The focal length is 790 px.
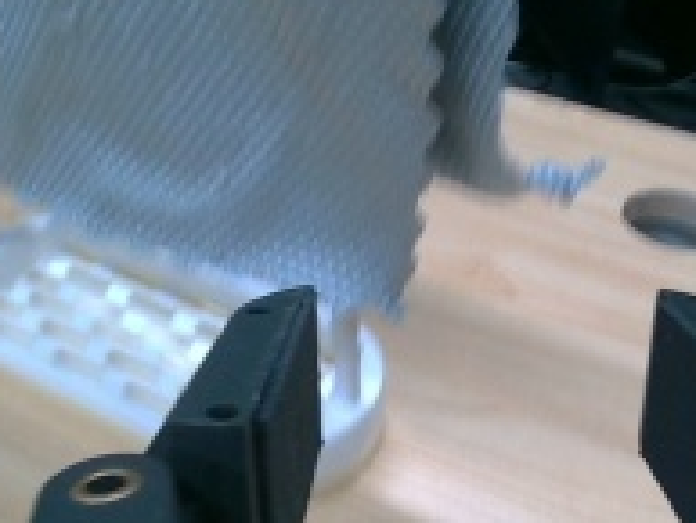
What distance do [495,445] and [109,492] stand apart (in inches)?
7.66

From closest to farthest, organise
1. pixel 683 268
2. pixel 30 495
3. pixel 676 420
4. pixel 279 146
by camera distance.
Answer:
pixel 676 420, pixel 279 146, pixel 30 495, pixel 683 268

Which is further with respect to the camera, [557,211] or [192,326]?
[557,211]

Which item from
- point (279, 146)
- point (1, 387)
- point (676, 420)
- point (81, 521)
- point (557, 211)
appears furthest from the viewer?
point (557, 211)

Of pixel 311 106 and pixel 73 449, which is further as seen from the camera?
pixel 73 449

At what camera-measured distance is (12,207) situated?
1.207 ft

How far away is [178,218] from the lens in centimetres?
20.0

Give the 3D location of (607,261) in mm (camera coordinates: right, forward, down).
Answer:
(111, 326, 0)

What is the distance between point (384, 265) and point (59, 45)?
92 mm

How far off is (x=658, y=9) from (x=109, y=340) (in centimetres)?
180.4

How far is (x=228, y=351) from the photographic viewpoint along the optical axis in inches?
3.48

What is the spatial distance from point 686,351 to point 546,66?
1907 millimetres

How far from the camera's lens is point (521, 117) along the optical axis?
430 mm

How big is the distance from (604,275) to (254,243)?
0.180m

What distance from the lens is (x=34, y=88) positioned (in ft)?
0.678

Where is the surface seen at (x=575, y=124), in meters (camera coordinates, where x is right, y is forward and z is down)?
(0.124, 0.421, -0.074)

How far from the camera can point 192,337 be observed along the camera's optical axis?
0.277 meters

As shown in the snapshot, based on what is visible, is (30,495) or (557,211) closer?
(30,495)

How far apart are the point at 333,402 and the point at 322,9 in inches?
4.72

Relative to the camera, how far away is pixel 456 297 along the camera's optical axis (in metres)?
0.310

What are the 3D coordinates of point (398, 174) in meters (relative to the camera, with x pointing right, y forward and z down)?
(0.011, 0.166, -0.018)

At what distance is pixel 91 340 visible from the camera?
27.7 centimetres

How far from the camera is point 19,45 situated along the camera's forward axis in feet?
0.663
